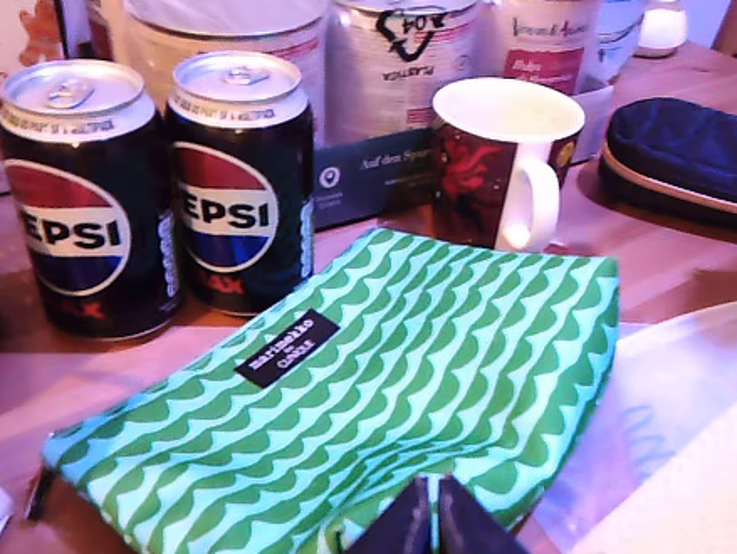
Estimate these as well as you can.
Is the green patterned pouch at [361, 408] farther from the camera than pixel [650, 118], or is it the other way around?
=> Pixel [650, 118]
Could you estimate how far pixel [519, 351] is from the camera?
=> 302 mm
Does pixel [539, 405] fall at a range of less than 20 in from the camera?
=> Yes
